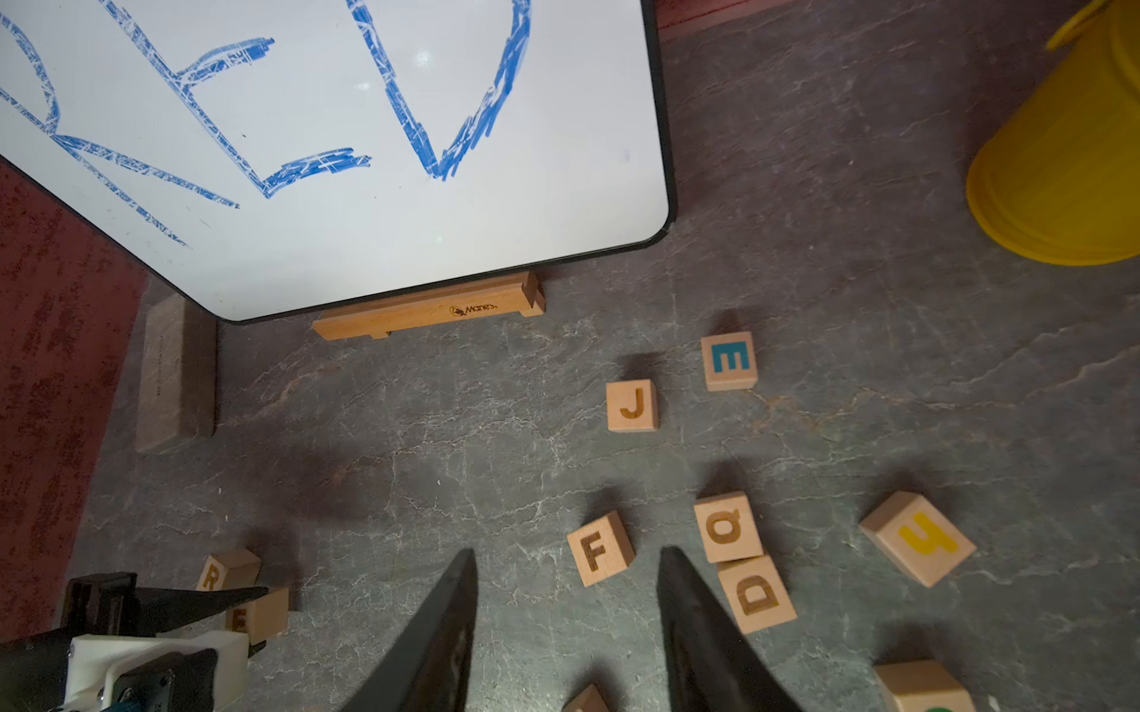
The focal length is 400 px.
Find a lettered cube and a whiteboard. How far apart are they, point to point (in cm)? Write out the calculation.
Lettered cube: pixel (908, 527), depth ≈ 19.7 cm
Whiteboard: pixel (310, 152), depth ≈ 23.4 cm
Offset in the image plane ≈ 37.1 cm
Depth offset = 23.4 - 19.7 = 3.7 cm
Total distance = sqrt(offset in the image plane^2 + depth offset^2) = sqrt(37.1^2 + 3.7^2) = 37.3 cm
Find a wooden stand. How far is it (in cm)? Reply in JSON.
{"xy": [500, 295], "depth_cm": 27.3}
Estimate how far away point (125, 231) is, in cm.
30.0
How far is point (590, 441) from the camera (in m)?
0.290
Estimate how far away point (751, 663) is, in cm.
6.3
